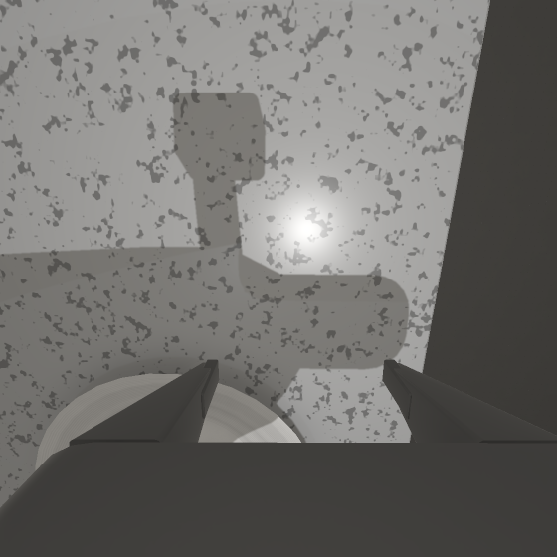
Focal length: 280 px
Q: Which has the larger distance to the camera, pixel x=115, y=304 or pixel x=357, y=35?
A: pixel x=115, y=304
Q: Which has the larger distance to the camera, pixel x=196, y=321 or pixel x=164, y=98?
A: pixel x=196, y=321
Q: Pixel x=330, y=195 closer than 10 cm to the lens? Yes or no?
A: no
